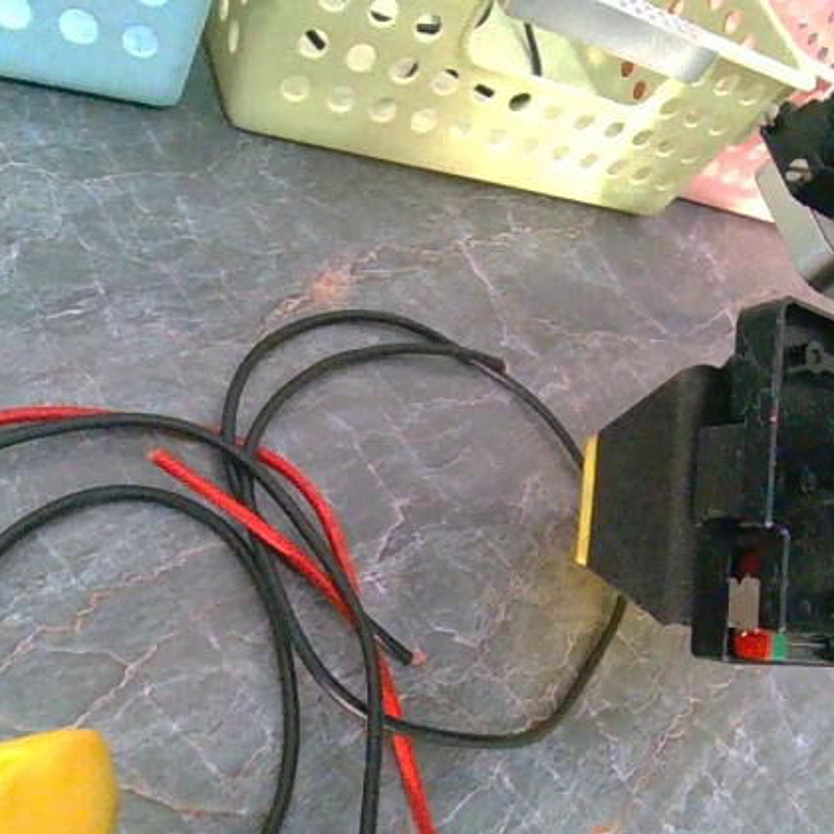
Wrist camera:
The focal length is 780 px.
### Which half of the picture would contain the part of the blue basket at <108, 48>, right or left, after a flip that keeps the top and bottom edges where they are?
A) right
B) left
A) right

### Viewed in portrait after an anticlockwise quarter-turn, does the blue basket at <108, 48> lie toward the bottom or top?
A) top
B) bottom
B) bottom

